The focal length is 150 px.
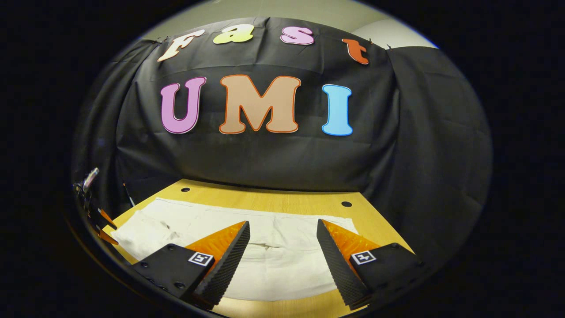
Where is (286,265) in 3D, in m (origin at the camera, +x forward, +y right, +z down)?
(0.260, 0.007, 0.282)

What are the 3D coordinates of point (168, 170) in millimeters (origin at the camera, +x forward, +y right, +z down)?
(573, -606, 47)

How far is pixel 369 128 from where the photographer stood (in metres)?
0.603

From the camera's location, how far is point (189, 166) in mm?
580

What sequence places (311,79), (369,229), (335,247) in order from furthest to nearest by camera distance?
1. (311,79)
2. (369,229)
3. (335,247)

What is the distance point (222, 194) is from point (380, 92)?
1.028m

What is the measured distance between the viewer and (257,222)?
0.427 meters

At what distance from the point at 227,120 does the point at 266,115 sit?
16.1 centimetres

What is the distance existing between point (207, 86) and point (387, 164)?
3.317ft

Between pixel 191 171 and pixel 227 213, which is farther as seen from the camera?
pixel 191 171

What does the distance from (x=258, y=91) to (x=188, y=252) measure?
59.4cm

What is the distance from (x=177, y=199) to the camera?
1.544 ft

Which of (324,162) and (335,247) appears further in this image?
(324,162)

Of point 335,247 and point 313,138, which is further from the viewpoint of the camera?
point 313,138

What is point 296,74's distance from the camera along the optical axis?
0.510m

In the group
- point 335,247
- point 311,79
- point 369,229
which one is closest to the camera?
point 335,247

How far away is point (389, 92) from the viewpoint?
0.571m

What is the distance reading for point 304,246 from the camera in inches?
13.04

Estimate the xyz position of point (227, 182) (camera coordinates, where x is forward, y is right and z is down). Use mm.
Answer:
(655, -271, 110)

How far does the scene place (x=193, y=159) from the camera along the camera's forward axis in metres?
0.566

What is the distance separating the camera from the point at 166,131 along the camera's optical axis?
474mm

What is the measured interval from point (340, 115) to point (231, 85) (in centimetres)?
49.7

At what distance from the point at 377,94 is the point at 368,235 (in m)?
0.769
